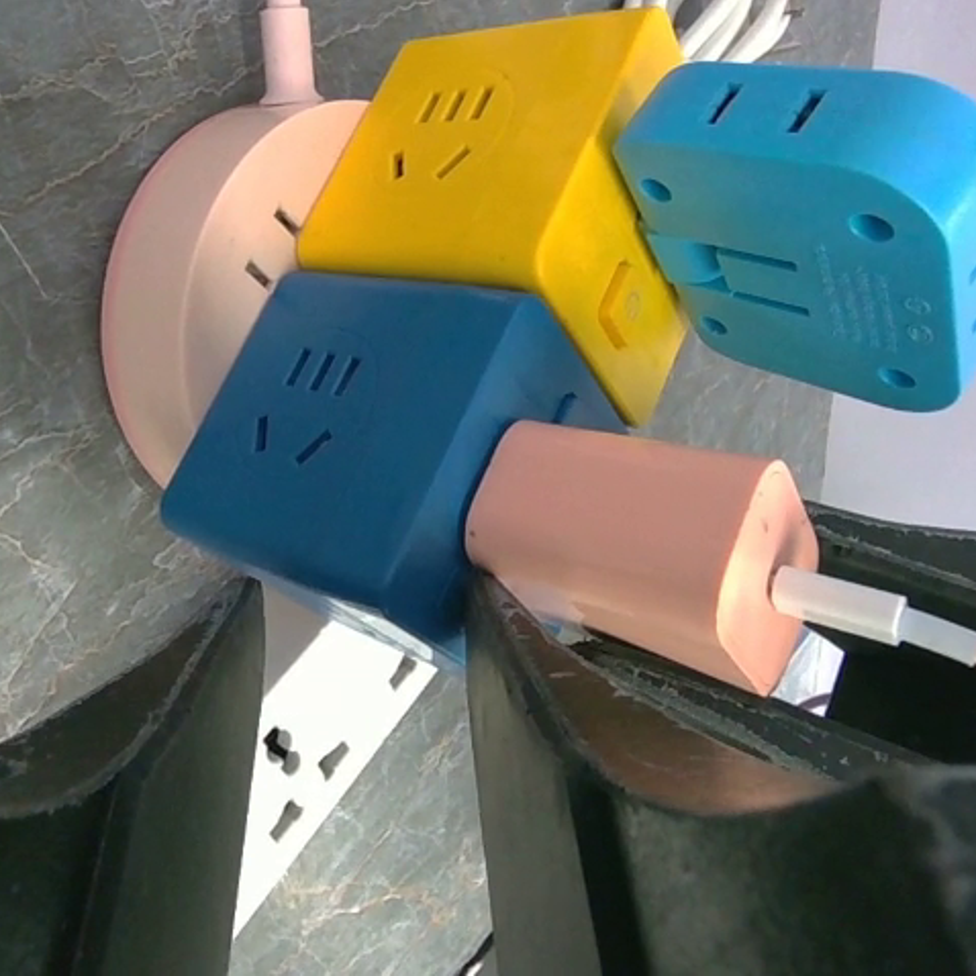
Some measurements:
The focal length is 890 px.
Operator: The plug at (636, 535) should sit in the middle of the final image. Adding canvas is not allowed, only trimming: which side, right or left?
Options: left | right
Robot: left
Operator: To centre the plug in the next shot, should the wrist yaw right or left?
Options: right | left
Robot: right
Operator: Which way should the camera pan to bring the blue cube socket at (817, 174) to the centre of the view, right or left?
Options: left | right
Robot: right
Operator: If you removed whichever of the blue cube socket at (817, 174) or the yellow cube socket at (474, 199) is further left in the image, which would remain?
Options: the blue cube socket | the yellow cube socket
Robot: the blue cube socket
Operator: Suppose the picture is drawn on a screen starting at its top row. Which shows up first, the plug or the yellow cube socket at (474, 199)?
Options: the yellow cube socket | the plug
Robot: the yellow cube socket
